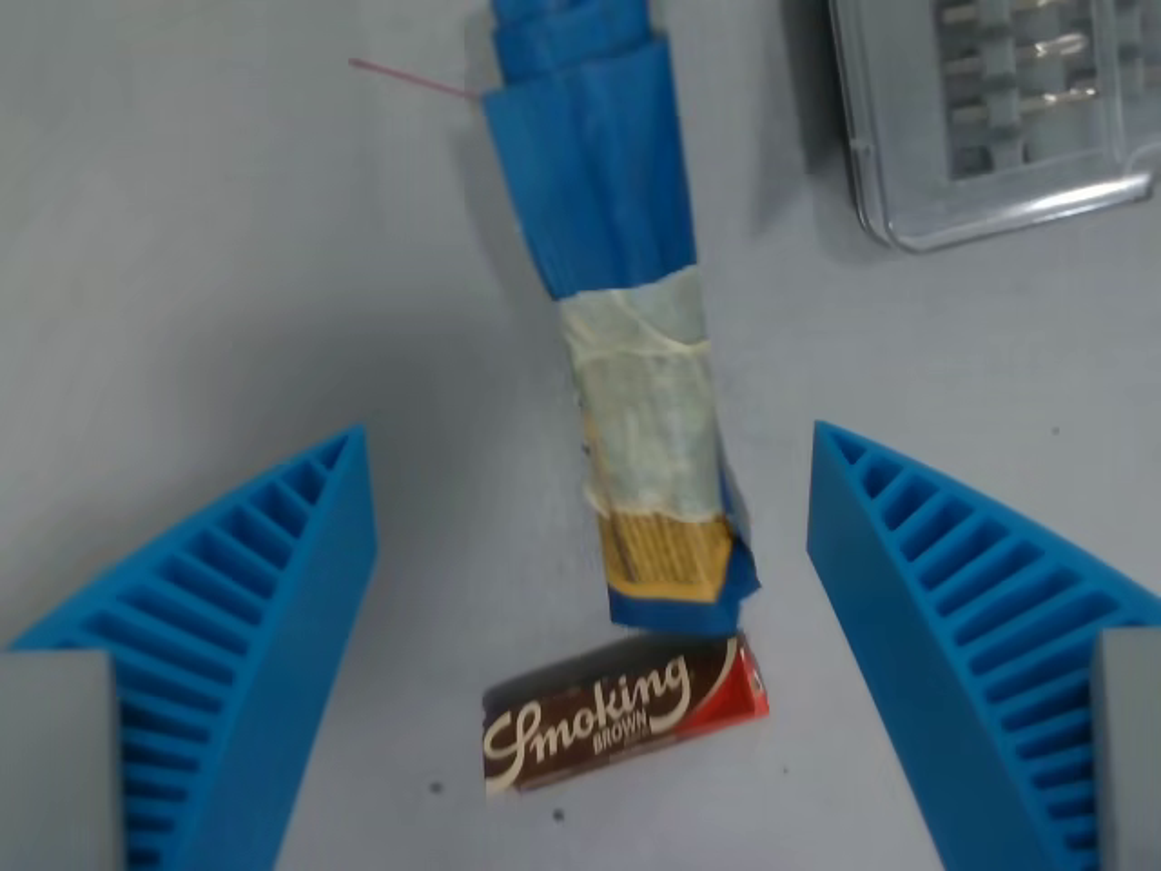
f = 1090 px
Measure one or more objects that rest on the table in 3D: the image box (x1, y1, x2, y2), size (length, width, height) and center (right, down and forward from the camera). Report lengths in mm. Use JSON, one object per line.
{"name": "brown rolling paper pack", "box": [483, 635, 769, 795], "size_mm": [75, 17, 23], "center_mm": [10, 71, 290]}

